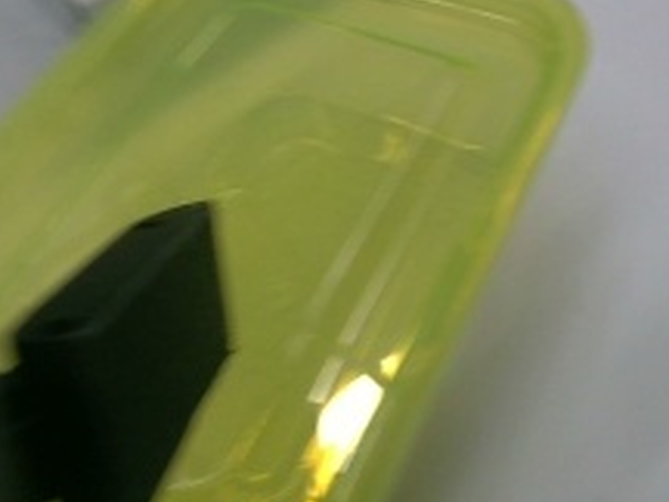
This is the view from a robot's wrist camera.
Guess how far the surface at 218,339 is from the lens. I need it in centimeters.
Around 9.9 centimeters.

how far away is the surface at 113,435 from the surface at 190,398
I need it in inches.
About 0.7 inches.

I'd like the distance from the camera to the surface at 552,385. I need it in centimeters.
It's roughly 14.8 centimeters from the lens.

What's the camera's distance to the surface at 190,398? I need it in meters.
Close to 0.091 meters.

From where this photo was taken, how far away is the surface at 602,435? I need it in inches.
5.5 inches from the camera.

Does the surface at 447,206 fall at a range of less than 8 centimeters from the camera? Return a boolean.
false

